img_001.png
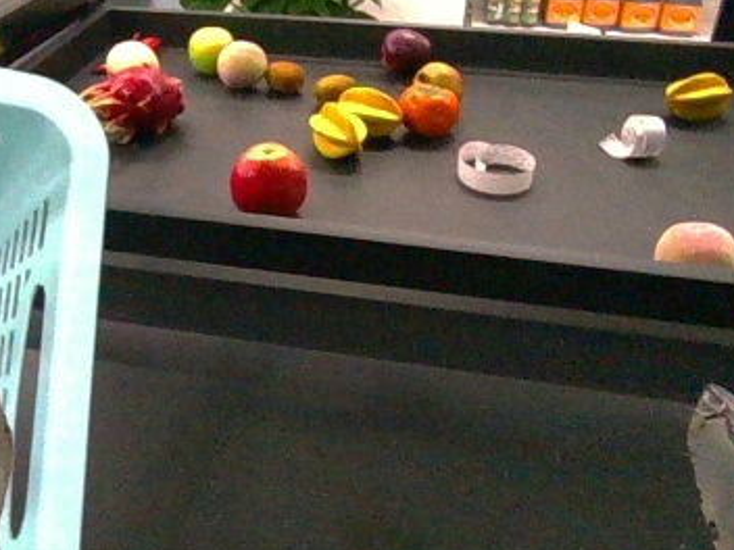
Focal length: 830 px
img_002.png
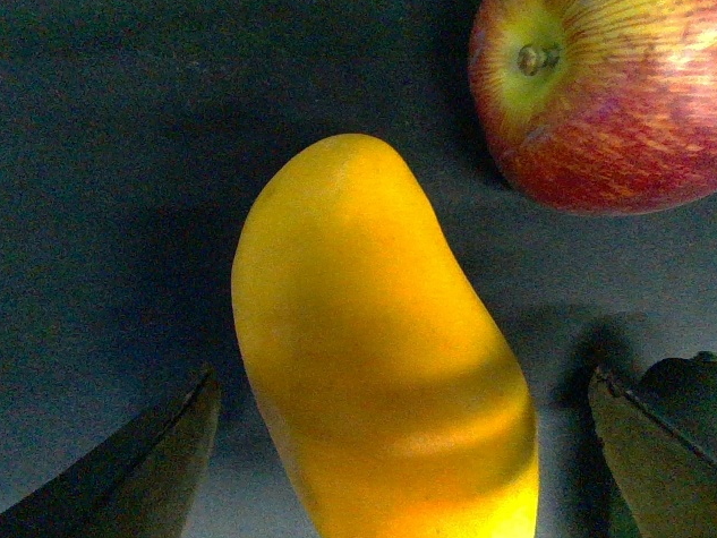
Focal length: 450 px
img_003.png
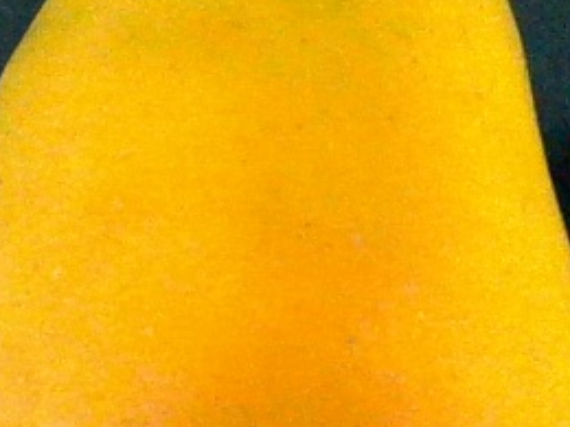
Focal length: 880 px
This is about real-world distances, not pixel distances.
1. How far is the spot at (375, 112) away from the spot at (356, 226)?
1.0 cm
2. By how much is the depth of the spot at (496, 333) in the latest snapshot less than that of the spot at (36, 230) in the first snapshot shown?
28.3 cm
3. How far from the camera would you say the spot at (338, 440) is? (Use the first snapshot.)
69.6 cm
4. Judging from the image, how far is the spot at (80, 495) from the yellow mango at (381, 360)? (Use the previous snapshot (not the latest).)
5.1 cm
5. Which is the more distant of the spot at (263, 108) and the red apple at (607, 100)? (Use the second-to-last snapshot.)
the spot at (263, 108)
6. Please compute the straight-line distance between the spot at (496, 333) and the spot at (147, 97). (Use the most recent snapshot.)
3.4 cm
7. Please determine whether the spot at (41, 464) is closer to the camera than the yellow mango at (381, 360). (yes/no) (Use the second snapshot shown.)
no
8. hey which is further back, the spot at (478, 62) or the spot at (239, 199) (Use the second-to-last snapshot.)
the spot at (239, 199)
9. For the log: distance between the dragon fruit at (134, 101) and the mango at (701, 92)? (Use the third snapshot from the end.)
83.1 cm
